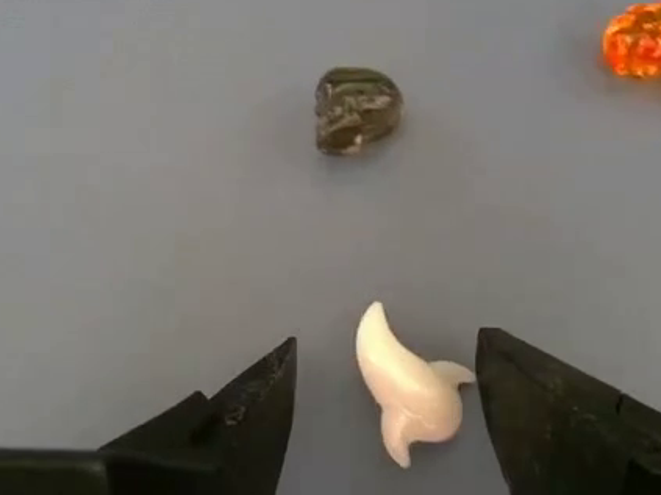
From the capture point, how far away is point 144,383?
122mm

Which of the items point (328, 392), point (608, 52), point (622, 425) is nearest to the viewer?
point (622, 425)

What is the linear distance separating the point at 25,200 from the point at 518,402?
5.21 inches

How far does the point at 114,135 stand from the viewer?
14.3 centimetres

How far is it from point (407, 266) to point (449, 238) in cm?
1.4

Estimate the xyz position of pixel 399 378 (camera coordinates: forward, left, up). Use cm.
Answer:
(10.3, -1.4, -2.7)

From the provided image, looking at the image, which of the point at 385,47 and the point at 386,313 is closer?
the point at 386,313

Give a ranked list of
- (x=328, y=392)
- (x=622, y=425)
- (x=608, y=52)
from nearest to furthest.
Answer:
(x=622, y=425) → (x=328, y=392) → (x=608, y=52)

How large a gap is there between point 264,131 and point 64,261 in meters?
0.06

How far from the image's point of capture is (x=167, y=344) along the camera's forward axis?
0.12 m

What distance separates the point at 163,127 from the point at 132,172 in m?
0.02

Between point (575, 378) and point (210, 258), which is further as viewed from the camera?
point (210, 258)

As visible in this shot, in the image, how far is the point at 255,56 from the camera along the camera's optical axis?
150 millimetres

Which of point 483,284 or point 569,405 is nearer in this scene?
point 569,405

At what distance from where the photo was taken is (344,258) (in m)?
0.13

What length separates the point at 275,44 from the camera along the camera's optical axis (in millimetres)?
152

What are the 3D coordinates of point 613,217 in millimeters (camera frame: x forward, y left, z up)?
(134, -75, 8)

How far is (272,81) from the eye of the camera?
148 mm

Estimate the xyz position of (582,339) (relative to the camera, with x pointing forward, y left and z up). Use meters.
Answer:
(0.124, -0.062, -0.023)

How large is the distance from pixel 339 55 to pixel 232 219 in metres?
0.06

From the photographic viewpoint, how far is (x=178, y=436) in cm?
6.1

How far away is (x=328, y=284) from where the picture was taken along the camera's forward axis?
0.13 metres

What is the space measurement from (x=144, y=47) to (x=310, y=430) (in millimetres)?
120
